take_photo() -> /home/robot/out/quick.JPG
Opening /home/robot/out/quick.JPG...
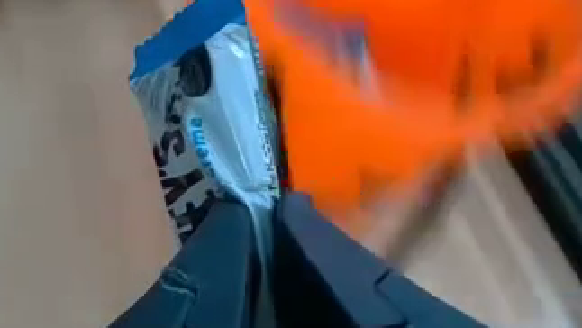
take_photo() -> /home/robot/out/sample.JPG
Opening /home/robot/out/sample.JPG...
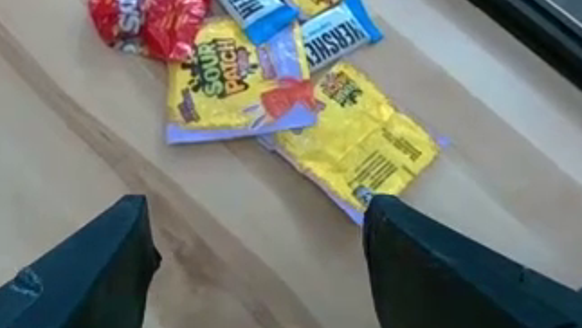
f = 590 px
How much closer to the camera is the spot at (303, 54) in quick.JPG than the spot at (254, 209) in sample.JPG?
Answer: 11.0 cm.
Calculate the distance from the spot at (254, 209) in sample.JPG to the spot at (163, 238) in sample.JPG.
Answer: 5.0 cm.
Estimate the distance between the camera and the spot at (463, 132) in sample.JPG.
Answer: 34.8 cm.
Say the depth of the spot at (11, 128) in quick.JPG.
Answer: 28.4 cm.
